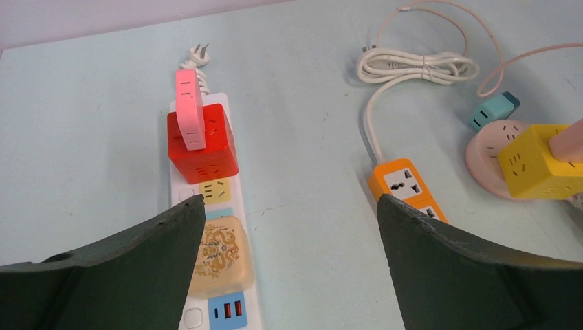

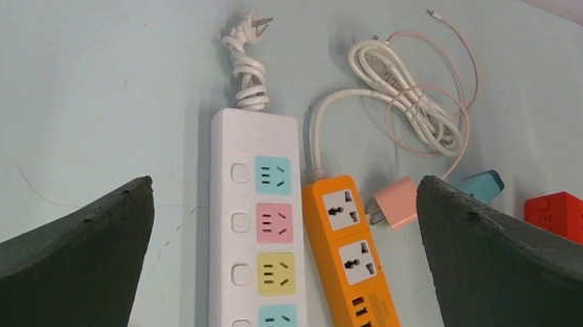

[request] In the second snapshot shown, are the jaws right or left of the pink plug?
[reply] Left
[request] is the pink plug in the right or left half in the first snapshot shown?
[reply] Left
